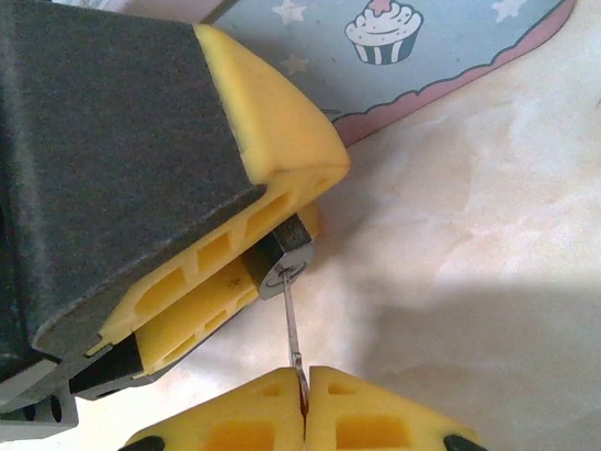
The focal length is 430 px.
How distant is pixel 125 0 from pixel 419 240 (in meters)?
0.086

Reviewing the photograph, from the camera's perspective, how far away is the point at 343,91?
0.115 m

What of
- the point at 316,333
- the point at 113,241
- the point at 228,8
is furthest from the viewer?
the point at 316,333

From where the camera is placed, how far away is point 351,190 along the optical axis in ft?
0.428

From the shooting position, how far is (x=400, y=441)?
66mm

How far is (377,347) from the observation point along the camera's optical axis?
107mm

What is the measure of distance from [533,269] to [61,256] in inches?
3.41

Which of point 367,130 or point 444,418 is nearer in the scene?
point 444,418

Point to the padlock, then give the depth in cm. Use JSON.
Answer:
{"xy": [283, 261], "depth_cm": 10.5}

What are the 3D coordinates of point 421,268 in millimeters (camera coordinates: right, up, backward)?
(30, -10, -106)

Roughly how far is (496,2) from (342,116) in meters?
0.046

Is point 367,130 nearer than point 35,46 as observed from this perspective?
No

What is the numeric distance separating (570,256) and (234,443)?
72mm

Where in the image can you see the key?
[292, 327]

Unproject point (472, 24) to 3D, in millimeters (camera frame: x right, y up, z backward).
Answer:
(39, 46, -99)

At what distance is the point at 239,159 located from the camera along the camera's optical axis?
0.079 m

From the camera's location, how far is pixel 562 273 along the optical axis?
0.084 m

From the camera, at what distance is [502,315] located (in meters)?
0.089

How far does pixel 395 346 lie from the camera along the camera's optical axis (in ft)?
0.340
